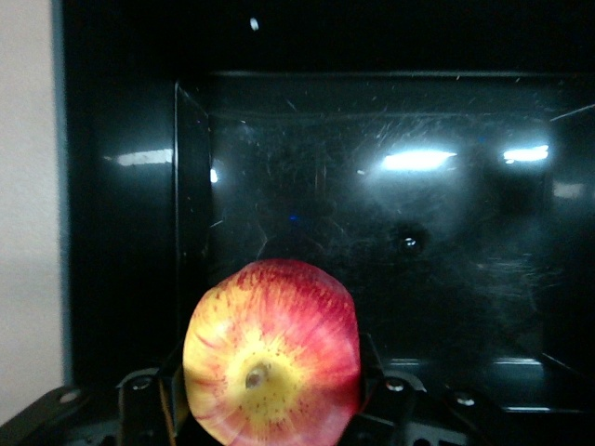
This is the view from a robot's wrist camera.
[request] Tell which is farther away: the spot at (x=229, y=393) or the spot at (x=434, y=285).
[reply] The spot at (x=434, y=285) is further away.
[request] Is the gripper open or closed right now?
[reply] The gripper's fingers are apart, with the fruit between them.
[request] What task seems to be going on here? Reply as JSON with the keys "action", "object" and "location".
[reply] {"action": "picking up or placing", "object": "apple", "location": "black bin"}
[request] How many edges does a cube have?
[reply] A cube has 12 edges.
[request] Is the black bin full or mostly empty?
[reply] The black bin is mostly empty.
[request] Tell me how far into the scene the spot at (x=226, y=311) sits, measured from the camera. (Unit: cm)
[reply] Maybe 12.1 centimetres.
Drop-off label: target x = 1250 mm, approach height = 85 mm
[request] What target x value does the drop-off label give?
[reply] The label gives a target x of 1250 mm.
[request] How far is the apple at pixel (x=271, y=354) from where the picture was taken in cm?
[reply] Its depth is about 11.9 centimetres.
